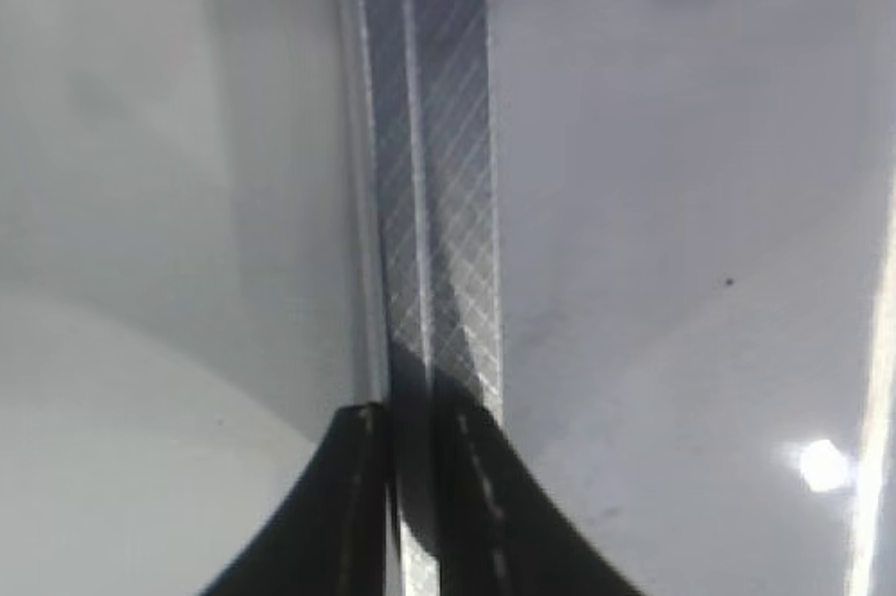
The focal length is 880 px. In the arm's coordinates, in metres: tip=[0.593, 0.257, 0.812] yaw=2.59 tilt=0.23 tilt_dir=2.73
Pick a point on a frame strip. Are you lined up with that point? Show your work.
Frame strip: pixel (431, 106)
Where the gripper would land: (406, 472)
Offset right in the image ≈ 0.005 m
Offset up in the image ≈ 0.051 m
Image right, in the arm's axes = (cos(yaw), sin(yaw)) = (cos(2.59), sin(2.59)) = (-0.852, 0.524)
Image up, in the arm's axes = (-sin(yaw), cos(yaw)) = (-0.524, -0.852)
Move = offset right × image right + offset up × image up = 0.005 × (-0.852, 0.524) + 0.051 × (-0.524, -0.852) = (-0.031, -0.041) m
Target = tip + move = (0.593, 0.257) + (-0.031, -0.041) = (0.562, 0.216) m
Distance to move = √((-0.031)² + (-0.041)²) = 0.051 m
Lined up (within 0.02 m)? 0.051 ≥ 0.02, so no
